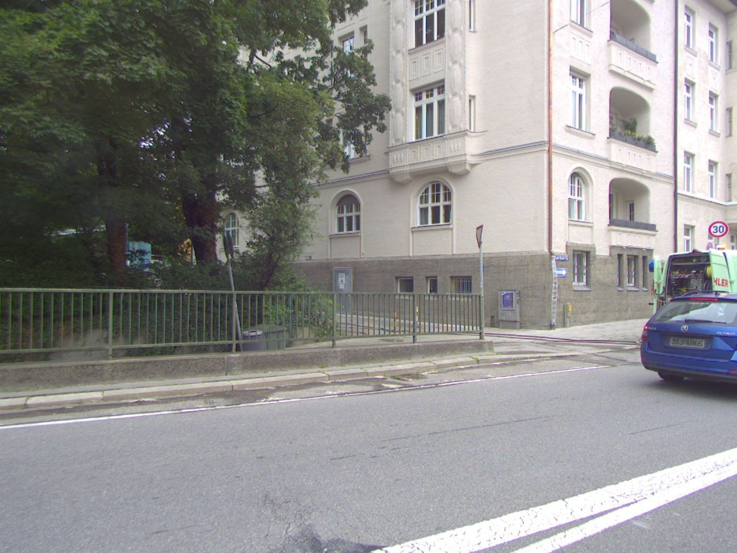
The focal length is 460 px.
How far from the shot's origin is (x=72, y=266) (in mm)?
12185

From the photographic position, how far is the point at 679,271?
13.8 m

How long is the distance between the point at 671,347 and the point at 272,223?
9.76m

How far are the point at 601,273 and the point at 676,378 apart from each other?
13206mm

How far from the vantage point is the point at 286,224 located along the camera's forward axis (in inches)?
545

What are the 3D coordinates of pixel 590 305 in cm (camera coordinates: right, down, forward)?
(899, 114, 1910)

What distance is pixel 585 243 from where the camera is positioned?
62.1 ft

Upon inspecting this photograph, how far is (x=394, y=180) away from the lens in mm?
21515

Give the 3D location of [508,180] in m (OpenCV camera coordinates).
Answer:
(5.43, -3.57, 18.19)

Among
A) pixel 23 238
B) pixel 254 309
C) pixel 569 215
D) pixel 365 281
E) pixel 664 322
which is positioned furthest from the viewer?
pixel 365 281

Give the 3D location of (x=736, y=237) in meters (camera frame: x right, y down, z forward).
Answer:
(21.62, -2.21, 27.90)

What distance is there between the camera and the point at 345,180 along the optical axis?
76.3 feet

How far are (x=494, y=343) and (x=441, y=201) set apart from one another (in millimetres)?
9031

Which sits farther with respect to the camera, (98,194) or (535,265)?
(535,265)

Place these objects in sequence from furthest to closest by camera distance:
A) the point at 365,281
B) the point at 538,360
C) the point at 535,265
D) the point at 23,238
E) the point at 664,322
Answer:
the point at 365,281 → the point at 535,265 → the point at 23,238 → the point at 538,360 → the point at 664,322

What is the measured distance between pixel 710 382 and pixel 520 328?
9.35 m

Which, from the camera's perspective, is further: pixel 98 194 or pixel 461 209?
pixel 461 209

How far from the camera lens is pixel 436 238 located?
66.0 ft

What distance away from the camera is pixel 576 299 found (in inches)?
730

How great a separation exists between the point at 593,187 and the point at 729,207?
41.6 feet

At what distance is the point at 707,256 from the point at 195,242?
1582 cm

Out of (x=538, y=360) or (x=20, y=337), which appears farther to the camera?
(x=20, y=337)

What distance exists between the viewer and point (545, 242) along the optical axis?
17.6 meters
